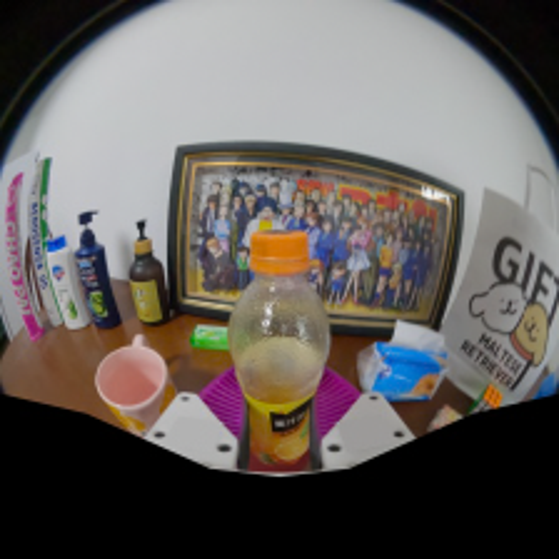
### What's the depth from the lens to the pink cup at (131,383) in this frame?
around 202mm

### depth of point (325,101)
around 340mm

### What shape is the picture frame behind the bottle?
Roughly rectangular

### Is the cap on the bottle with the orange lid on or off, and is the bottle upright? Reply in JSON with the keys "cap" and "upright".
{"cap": "on", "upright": true}

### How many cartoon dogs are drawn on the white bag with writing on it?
Two

